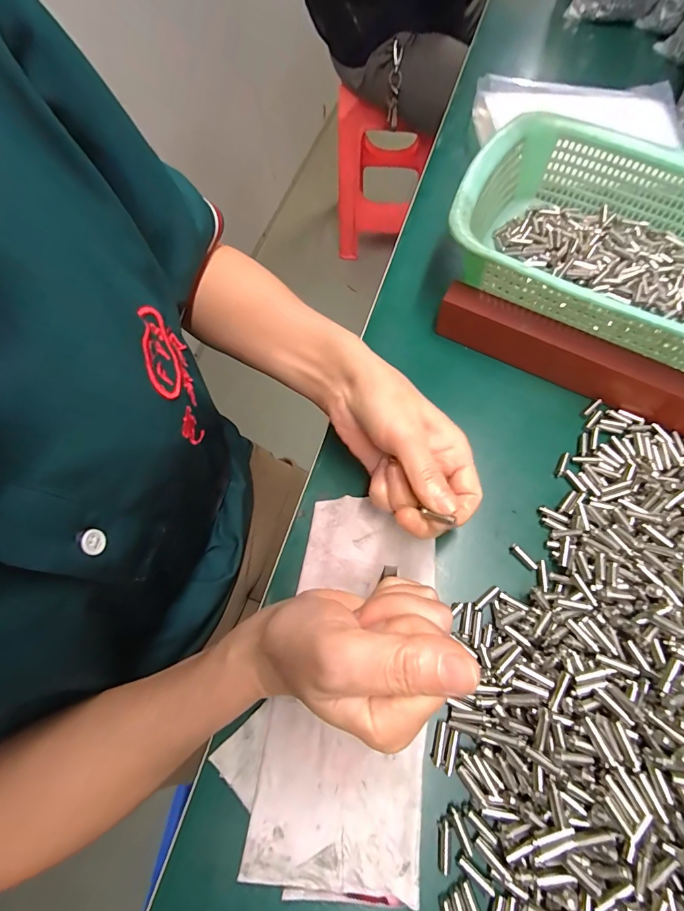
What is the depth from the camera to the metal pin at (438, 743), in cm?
21.8
